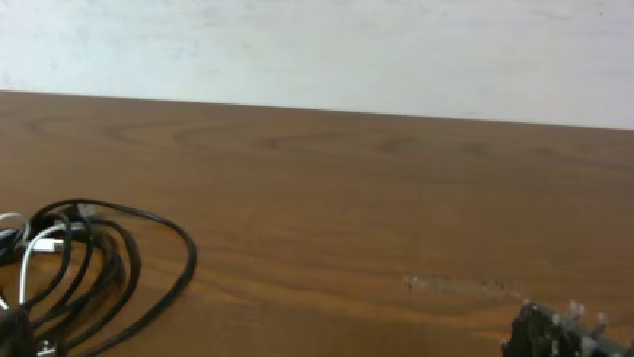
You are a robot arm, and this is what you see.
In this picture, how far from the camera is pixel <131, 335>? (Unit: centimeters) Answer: 29.5cm
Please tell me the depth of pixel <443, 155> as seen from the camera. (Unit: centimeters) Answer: 52.2cm
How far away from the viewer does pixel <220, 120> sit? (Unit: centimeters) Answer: 58.5cm
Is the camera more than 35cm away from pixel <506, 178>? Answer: yes
